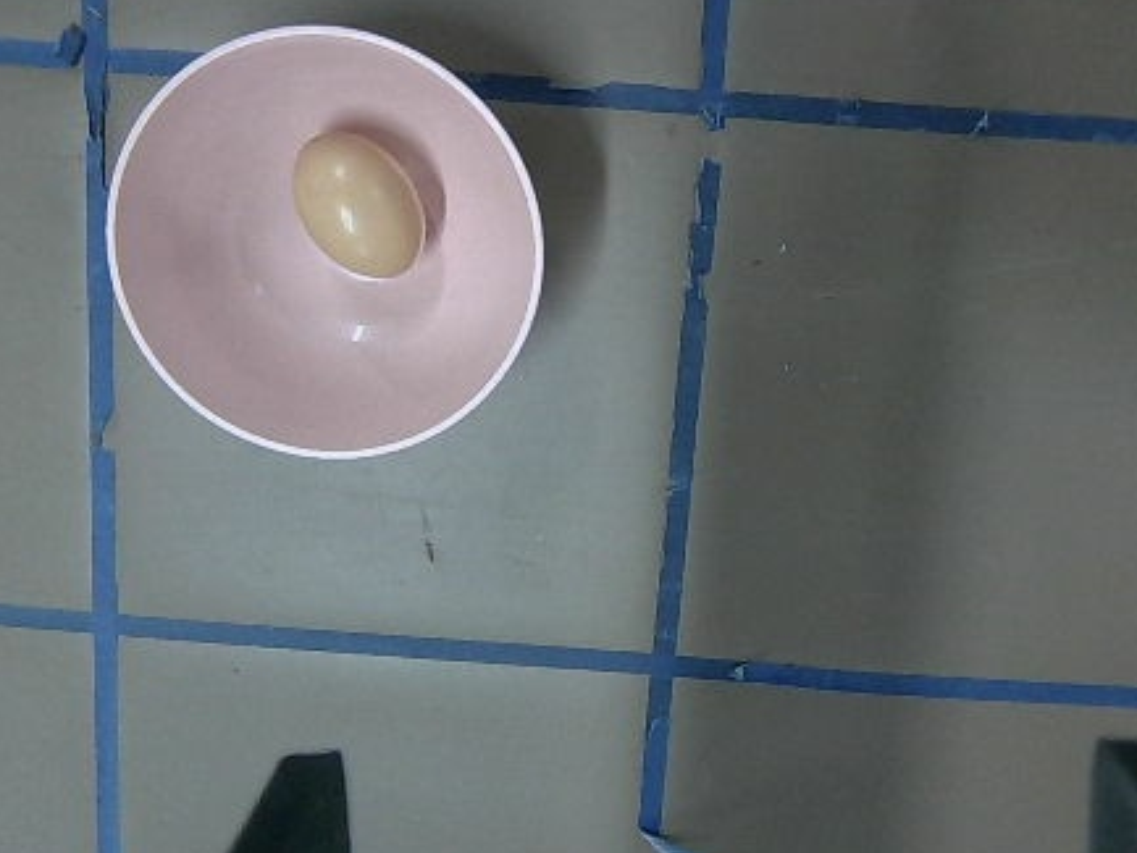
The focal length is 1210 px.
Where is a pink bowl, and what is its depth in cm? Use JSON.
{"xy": [303, 355], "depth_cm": 47.5}
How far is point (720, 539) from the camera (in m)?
0.510
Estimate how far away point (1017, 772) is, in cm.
53.1
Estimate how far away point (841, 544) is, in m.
0.510
